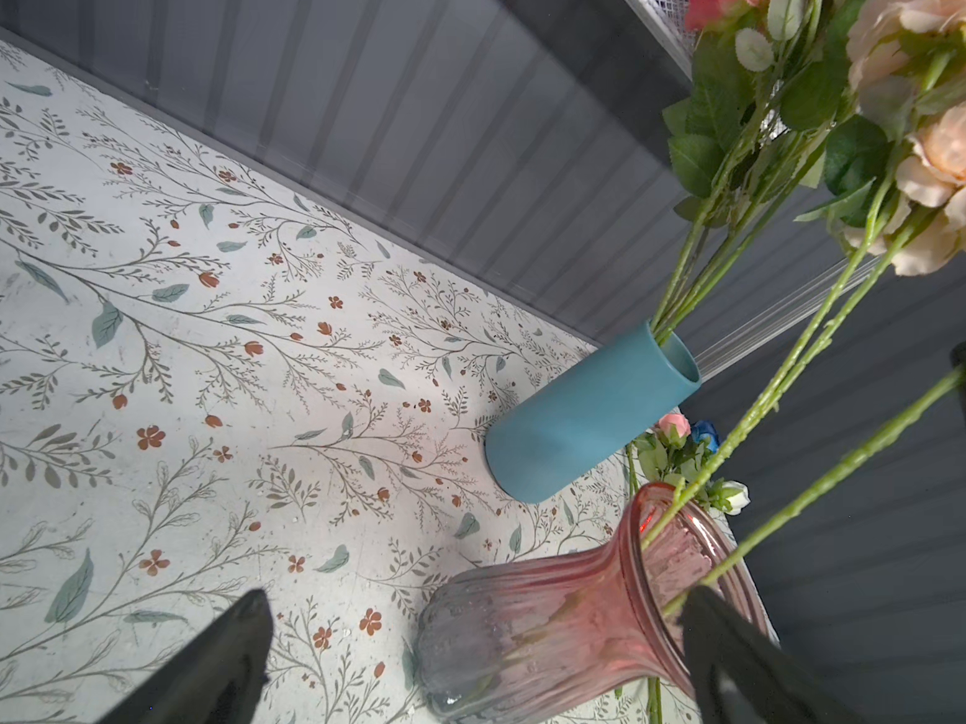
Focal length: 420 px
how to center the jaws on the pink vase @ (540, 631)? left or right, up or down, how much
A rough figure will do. 4 cm right, then 15 cm down.
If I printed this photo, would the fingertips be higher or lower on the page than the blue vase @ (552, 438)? Lower.
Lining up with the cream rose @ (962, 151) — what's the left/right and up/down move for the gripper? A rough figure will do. 21 cm right, then 9 cm up.
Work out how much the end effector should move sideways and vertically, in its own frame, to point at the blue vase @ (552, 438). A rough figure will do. 7 cm right, then 15 cm down.
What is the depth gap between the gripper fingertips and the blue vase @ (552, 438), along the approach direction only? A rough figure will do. 27 cm.
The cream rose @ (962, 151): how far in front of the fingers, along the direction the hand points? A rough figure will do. 14 cm.
